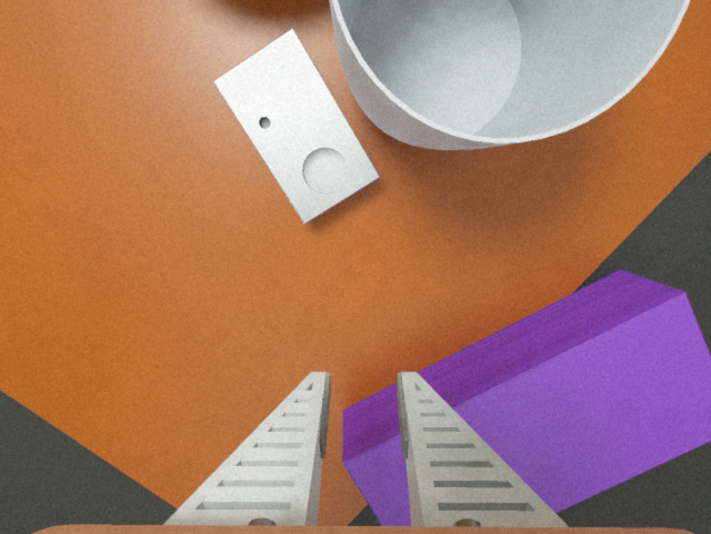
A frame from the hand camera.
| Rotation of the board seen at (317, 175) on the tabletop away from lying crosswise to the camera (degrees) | 59 |
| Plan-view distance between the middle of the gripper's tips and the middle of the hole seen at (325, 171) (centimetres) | 6.4 |
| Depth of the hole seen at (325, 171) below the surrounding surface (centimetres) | 0.6 |
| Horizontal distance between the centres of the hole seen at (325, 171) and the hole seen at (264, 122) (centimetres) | 3.3 |
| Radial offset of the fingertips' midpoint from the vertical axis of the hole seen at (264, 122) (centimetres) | 9.2 |
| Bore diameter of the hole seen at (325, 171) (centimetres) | 2.0 |
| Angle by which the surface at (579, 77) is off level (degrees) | 88 |
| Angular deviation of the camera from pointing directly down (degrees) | 12 |
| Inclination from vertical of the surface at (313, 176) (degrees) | 90 |
